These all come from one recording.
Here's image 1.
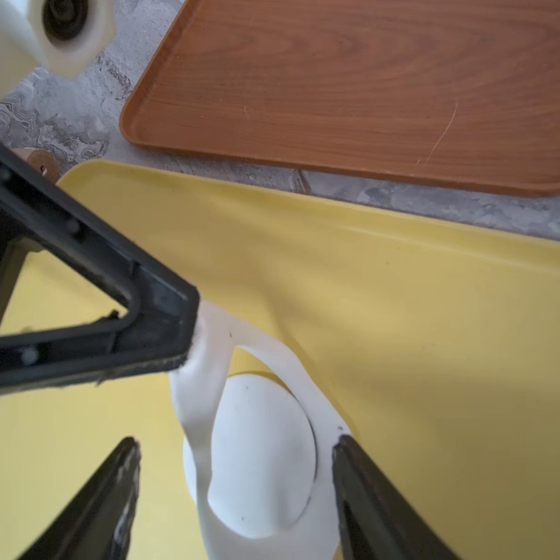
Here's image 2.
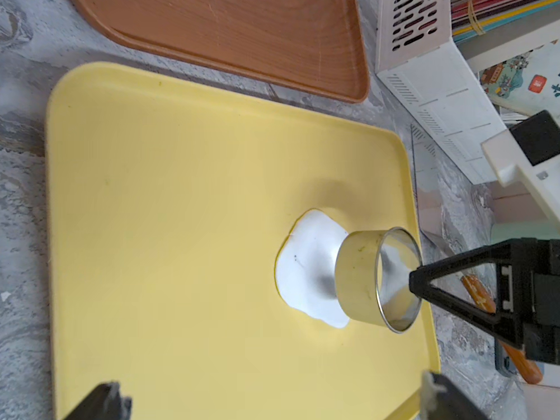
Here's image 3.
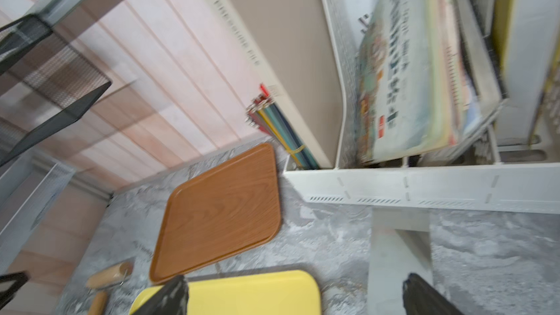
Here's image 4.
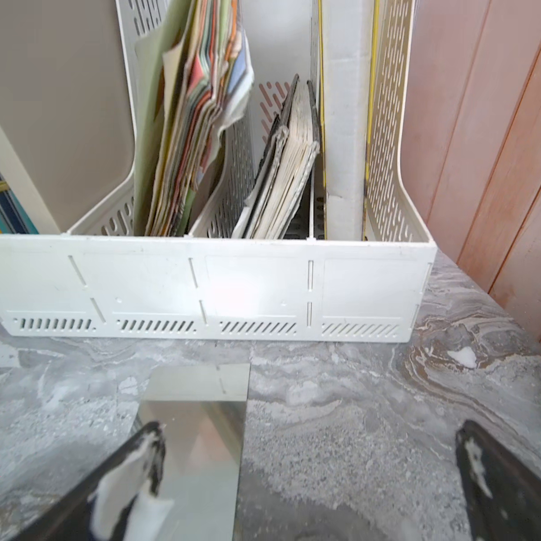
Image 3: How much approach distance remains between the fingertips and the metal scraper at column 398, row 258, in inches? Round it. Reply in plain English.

6 inches more.

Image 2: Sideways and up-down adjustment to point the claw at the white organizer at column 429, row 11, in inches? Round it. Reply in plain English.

Go 7 inches right and 2 inches up.

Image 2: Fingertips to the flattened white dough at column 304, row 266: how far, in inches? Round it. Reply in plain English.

Looks like 8 inches.

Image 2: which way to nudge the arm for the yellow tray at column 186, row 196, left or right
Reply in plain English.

For the yellow tray at column 186, row 196, it's left.

